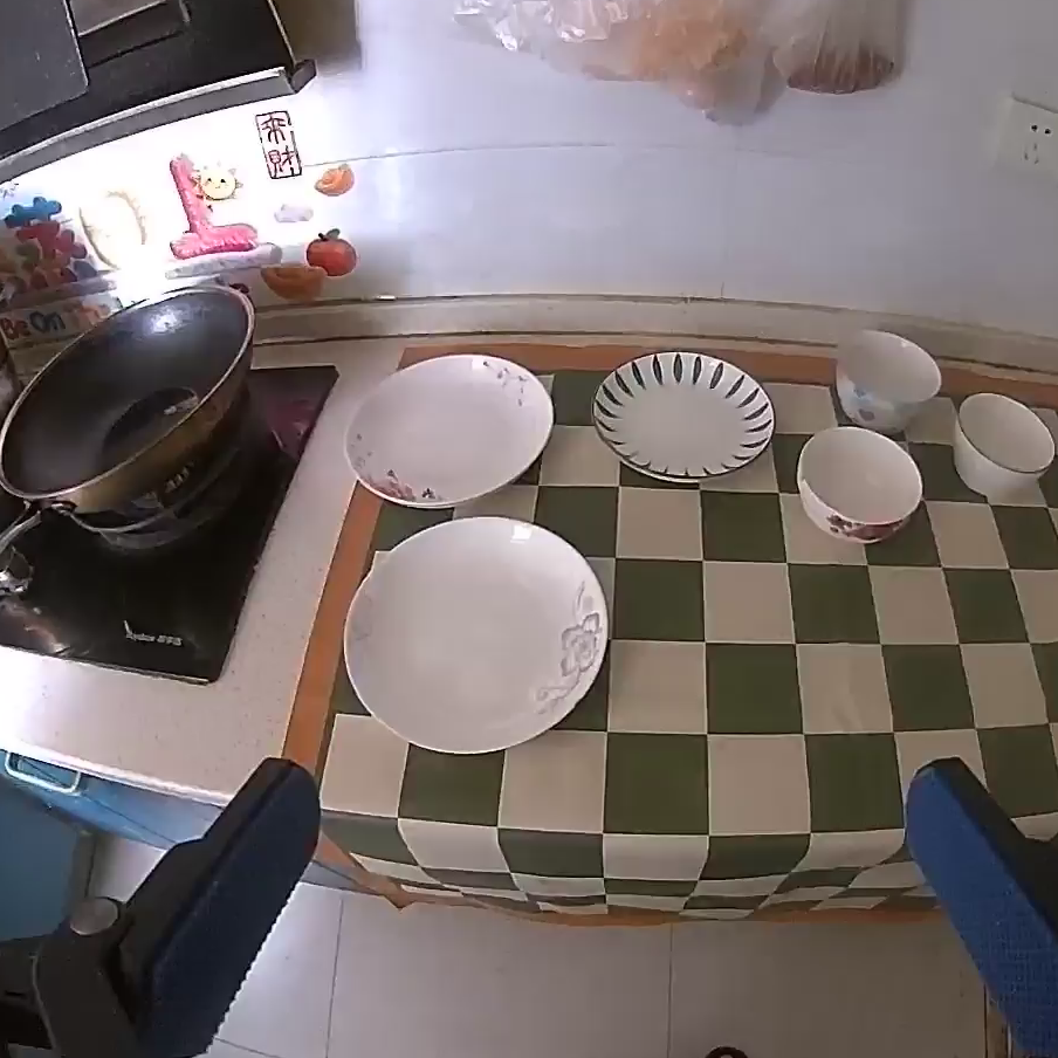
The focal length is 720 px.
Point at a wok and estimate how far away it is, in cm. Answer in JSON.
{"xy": [131, 414], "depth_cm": 64.5}
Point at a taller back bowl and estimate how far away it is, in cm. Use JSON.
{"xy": [886, 379], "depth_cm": 70.7}
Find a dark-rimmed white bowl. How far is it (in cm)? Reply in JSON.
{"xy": [1003, 446], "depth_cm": 65.7}
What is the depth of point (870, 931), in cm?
109.3
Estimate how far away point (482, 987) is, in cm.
104.6
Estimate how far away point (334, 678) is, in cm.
54.4
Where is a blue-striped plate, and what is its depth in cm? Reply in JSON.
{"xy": [681, 417], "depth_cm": 71.2}
